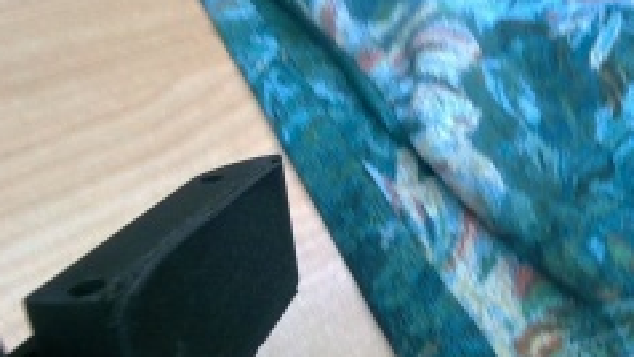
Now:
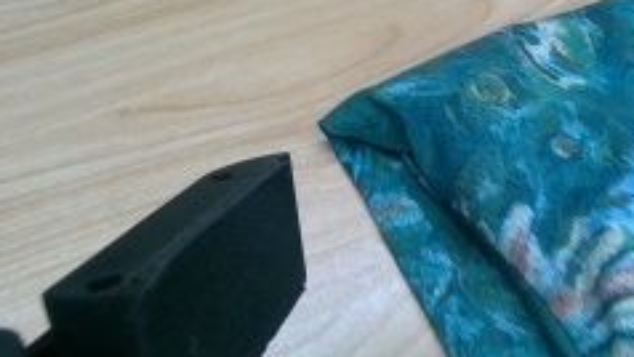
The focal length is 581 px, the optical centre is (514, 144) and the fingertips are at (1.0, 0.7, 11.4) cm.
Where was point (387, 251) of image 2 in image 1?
[220, 42]
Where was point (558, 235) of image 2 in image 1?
[376, 10]
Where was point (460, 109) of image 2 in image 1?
out of view
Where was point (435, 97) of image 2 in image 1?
out of view
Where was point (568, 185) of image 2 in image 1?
out of view
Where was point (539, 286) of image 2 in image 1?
[347, 46]
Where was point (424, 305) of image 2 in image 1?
[249, 79]
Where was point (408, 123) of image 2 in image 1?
out of view
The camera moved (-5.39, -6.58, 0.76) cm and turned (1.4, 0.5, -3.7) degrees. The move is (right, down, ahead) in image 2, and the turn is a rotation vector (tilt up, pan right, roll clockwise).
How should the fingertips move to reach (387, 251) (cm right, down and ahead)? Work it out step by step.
Match in image 1: (220, 42)
Lens distortion: small
Without the rotation = (220, 42) rotated by (-1.4, -0.5, 3.7) degrees = (222, 37)
Shift in y = 37 − 251 = -214 px
Pixels from centre = 37 − 144 = -107 px
Depth = (focal length × move down − pixels from centre × move ahead) ÷ shift = (581 × (-6.58) − (-107) × 0.76) ÷ (-214) = (-3822.98 − (-81.32)) ÷ (-214) = -3741.66 ÷ (-214) = 17.5 cm
Right of the camera = (x − centre x) × depth ÷ focal length = (387 − 514) × 17.5 ÷ 581 = -3.8 cm
Down from the camera = (y − centre y) × depth ÷ focal length = (251 − 144) × 17.5 ÷ 581 = 3.2 cm
Offset = (right, down, depth) − fingertips = (-3.8, 3.2, 17.5) − (1.0, 0.7, 11.4) = (-4.8, 2.5, 6.1) cm
Between the fingers? no
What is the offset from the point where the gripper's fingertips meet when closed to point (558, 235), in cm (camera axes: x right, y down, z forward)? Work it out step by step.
Match in image 1: (376, 10)
Lens distortion: small
Without the rotation = (376, 10) rotated by (-1.4, -0.5, 3.7) degrees = (380, 16)
Shift in y = 16 − 235 = -219 px
Pixels from centre = 16 − 144 = -128 px
Depth = (focal length × move down − pixels from centre × move ahead) ÷ shift = (581 × (-6.58) − (-128) × 0.76) ÷ (-219) = (-3822.98 − (-97.28)) ÷ (-219) = -3725.7 ÷ (-219) = 17.0 cm
Right of the camera = (x − centre x) × depth ÷ focal length = (558 − 514) × 17.0 ÷ 581 = 1.3 cm
Down from the camera = (y − centre y) × depth ÷ focal length = (235 − 144) × 17.0 ÷ 581 = 2.7 cm
Offset = (right, down, depth) − fingertips = (1.3, 2.7, 17.0) − (1.0, 0.7, 11.4) = (0.3, 2.0, 5.6) cm
Between the fingers? no
